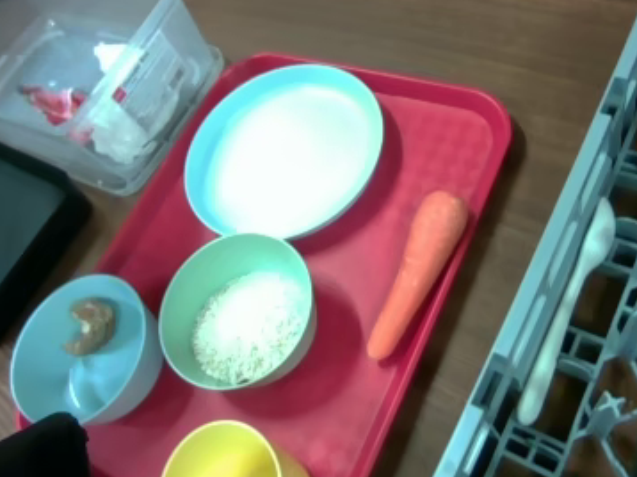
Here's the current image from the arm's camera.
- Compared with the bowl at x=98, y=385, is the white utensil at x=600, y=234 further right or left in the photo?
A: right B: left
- A
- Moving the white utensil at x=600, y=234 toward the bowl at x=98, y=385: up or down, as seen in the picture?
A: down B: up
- A
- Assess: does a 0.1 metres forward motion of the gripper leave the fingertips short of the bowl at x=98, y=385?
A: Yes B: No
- A
